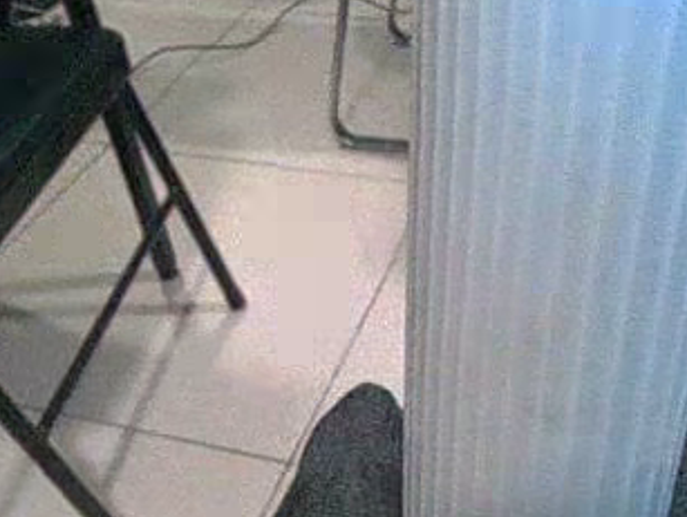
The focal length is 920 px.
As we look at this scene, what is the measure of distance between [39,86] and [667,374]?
2.788 ft

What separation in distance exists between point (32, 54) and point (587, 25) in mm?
900

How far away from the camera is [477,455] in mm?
59

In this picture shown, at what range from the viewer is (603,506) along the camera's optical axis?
58 millimetres

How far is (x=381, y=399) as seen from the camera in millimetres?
86

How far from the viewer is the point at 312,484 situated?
0.073m

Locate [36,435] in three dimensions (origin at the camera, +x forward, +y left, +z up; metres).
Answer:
(0.762, 0.251, -0.147)

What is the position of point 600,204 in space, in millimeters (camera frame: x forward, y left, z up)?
(54, -15, 3)

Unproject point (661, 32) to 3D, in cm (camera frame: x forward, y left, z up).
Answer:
(5.2, -1.8, 1.3)

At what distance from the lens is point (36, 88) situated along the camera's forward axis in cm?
83.9

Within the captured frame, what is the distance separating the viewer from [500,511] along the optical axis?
0.193ft

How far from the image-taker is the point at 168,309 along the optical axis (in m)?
1.130

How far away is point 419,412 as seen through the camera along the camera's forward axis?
62 mm

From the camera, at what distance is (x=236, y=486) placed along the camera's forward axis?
2.987 feet

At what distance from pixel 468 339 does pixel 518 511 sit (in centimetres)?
1.2

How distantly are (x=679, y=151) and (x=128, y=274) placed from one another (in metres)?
0.905
